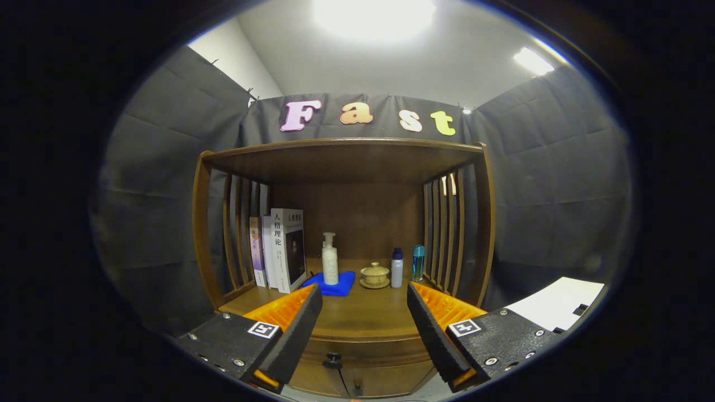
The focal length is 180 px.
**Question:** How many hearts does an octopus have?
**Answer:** Three hearts

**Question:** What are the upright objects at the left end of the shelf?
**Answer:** Books

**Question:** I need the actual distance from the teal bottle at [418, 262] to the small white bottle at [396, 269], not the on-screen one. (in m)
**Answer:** The direct distance between the teal bottle at [418, 262] and the small white bottle at [396, 269] works out to 0.082 meters.

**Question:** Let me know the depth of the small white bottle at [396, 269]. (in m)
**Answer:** The small white bottle at [396, 269] is at a depth of 0.487 meters.

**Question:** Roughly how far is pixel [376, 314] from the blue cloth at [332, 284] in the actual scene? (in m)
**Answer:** Pixel [376, 314] and the blue cloth at [332, 284] are 0.184 meters apart.

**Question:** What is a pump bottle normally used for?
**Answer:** Dispensing liquid such as soap or lotion

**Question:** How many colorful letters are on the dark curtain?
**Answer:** There are four letters.

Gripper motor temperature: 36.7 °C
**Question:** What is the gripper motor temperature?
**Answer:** The gripper motor temperature is 36.7 °C.

